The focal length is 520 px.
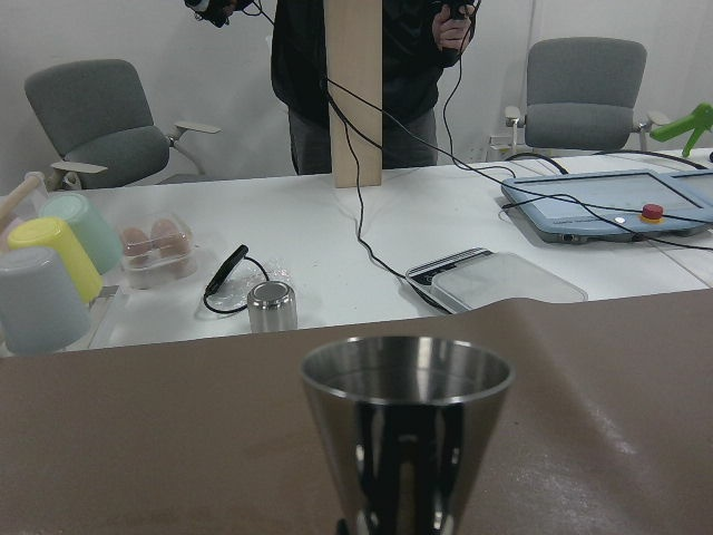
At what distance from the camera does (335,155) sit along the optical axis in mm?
1012

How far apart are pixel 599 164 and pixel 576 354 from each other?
821 mm

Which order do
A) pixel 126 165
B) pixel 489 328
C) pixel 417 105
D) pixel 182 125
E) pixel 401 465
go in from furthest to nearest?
pixel 182 125 → pixel 126 165 → pixel 417 105 → pixel 489 328 → pixel 401 465

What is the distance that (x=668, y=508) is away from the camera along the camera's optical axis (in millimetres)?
304

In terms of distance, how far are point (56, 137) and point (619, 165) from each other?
5.440 ft

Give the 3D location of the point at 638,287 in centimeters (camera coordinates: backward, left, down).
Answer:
(-70.5, -38.4, 2.3)

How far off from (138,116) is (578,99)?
5.691ft

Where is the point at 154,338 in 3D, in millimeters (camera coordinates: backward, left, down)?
(-627, 246, 82)

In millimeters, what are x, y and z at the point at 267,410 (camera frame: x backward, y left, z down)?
(-379, 65, 103)

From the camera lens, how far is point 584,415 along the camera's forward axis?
368 mm

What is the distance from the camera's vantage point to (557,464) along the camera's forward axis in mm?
333

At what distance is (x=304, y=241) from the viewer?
845mm

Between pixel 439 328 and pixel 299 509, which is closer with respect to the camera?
pixel 299 509

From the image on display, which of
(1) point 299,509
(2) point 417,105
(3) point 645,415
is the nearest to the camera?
(1) point 299,509

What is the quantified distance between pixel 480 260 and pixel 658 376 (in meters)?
0.33

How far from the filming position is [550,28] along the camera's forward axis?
7.331 feet

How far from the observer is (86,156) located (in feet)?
5.67

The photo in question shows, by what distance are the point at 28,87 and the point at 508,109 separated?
1.74 metres

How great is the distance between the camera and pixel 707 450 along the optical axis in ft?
1.11

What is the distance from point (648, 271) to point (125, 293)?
736 mm

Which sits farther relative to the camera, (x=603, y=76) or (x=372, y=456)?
(x=603, y=76)

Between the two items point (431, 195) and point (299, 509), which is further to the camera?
point (431, 195)

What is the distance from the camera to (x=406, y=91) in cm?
119.6
